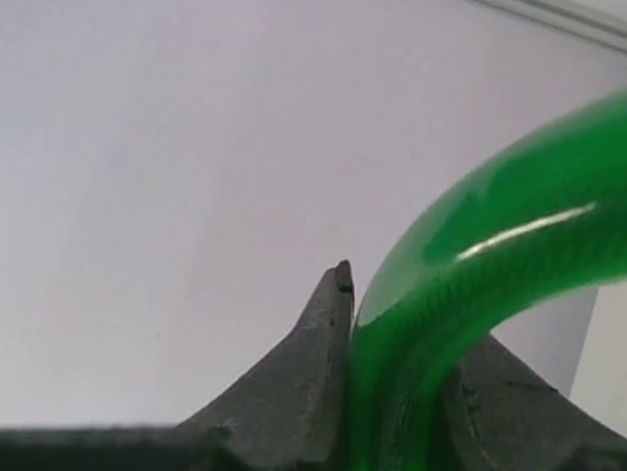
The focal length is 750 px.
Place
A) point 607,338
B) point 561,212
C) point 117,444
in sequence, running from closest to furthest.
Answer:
point 117,444 → point 561,212 → point 607,338

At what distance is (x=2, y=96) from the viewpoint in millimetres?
887

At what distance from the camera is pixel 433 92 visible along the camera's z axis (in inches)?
34.30

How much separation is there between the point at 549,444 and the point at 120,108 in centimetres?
86.2

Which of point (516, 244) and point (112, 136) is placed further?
point (112, 136)

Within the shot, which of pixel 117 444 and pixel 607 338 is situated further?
pixel 607 338

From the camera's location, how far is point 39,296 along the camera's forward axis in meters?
0.876

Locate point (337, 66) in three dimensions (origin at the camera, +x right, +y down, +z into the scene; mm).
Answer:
(30, -198, 876)

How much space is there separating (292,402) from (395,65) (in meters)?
0.825

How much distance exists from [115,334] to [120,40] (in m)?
0.334

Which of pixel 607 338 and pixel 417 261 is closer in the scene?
pixel 417 261

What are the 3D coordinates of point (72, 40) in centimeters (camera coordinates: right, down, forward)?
(-27.4, -22.4, 88.6)

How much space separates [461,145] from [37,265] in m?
0.499

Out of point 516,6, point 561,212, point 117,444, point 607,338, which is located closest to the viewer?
point 117,444

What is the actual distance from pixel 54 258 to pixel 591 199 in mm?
867

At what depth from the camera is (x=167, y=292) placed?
34.32 inches

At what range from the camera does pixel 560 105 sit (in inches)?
34.07

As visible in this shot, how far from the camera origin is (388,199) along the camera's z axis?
2.848 ft

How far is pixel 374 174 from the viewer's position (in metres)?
0.869

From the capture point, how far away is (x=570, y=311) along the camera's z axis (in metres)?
0.839

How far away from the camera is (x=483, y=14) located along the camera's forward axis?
873mm

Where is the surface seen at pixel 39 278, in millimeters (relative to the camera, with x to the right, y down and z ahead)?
(-301, 47, 877)

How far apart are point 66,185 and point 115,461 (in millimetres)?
888
